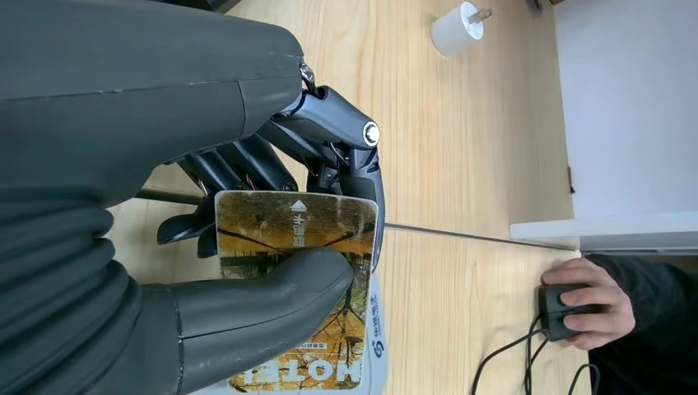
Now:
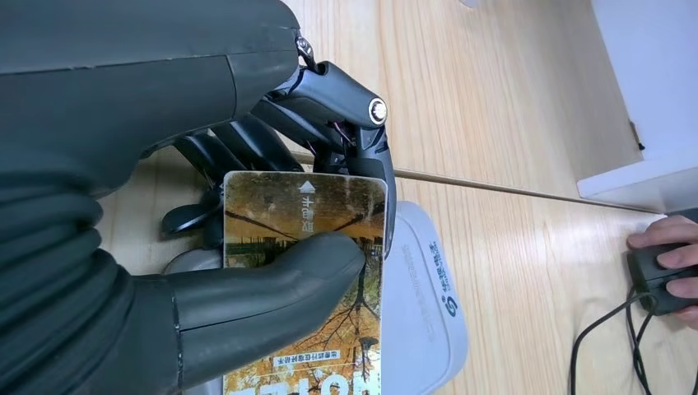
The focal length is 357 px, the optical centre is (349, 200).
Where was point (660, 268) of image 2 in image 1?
[561, 304]
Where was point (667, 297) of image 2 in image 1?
[562, 328]
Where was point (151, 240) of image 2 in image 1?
hidden
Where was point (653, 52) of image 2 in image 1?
[597, 109]
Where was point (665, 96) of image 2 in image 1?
[598, 150]
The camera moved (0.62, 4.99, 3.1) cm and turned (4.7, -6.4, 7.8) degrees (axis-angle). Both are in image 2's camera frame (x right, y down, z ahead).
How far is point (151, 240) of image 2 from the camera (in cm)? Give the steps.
Same point in image 1: hidden, so can't triangulate
Depth by eye ≈ 14.1 cm
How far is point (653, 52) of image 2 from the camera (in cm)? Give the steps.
Same point in image 1: (597, 109)
Lens distortion: small
Without the rotation = (597, 109) rotated by (-4.7, 6.4, -7.8) degrees = (640, 96)
Disparity in y = 96 − 52 = 44 px
Pixels from centre = 96 − 200 = -104 px
Depth = (focal length × move down − pixels from centre × move ahead) ÷ disparity = (357 × 4.99 − (-104) × 3.1) ÷ 44 = (1781.43 − (-322.4)) ÷ 44 = 2103.83 ÷ 44 = 47.8 cm
